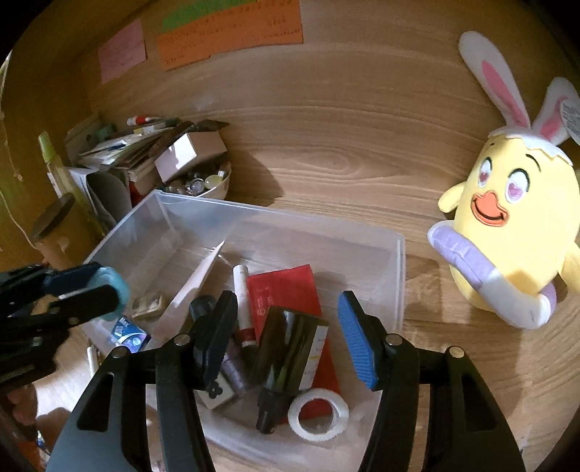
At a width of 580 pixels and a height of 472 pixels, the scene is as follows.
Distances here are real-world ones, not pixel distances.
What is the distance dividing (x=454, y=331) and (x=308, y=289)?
0.153 metres

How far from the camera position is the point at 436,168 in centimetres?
21.9

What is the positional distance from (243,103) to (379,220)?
0.232 metres

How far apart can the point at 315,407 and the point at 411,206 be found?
0.864 ft

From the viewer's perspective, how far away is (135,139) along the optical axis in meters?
0.207

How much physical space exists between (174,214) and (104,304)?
14.7 cm

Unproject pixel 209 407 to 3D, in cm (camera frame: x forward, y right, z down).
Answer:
(12.1, -5.5, 11.9)

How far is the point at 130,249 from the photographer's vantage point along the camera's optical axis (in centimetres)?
20.0

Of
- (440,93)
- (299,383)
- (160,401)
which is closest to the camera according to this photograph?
(160,401)

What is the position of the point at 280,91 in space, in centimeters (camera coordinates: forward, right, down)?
(21.9, -0.7, -17.4)

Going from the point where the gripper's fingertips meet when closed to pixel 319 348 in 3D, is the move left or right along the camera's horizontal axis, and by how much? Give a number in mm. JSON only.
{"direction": "right", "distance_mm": 19}

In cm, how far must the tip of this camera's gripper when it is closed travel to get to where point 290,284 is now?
5.3

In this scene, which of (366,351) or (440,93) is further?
(440,93)

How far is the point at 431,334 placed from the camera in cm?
16.1

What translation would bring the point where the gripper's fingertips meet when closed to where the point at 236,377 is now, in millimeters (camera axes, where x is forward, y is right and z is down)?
(8, -37, 62)

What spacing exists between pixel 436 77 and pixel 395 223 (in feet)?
0.634

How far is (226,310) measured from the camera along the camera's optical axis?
0.314 feet

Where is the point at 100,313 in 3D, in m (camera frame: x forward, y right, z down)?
(0.103, -0.122, 0.047)

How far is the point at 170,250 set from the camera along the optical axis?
253 millimetres

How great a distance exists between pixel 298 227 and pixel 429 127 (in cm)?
19.1

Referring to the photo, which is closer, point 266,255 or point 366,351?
point 366,351

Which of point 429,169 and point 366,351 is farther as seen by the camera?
point 429,169

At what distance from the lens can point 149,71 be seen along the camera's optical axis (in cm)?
22.0

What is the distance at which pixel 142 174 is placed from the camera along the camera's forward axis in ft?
0.805

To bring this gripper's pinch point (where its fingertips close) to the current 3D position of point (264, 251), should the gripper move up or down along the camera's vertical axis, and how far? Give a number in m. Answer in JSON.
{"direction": "up", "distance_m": 0.026}

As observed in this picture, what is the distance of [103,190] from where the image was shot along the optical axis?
8.37 inches

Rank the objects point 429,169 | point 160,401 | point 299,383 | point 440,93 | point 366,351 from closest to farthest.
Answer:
point 160,401 < point 366,351 < point 299,383 < point 440,93 < point 429,169
